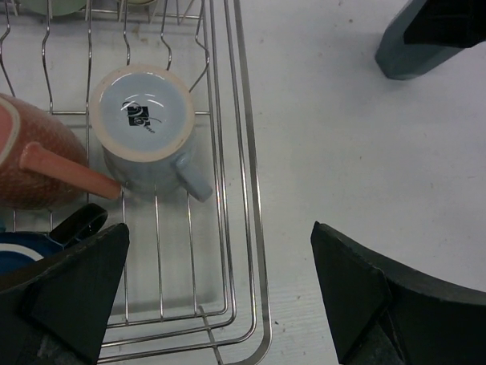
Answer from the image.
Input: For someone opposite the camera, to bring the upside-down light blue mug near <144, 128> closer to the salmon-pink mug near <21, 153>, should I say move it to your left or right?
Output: right
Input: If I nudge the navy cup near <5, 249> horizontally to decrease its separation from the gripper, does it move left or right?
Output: right
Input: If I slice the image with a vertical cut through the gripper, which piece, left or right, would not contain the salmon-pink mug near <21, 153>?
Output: right
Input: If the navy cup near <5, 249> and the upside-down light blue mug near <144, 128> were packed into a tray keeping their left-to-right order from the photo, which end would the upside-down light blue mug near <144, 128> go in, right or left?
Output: right
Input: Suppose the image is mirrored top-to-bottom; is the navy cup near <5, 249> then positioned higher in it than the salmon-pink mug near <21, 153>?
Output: yes
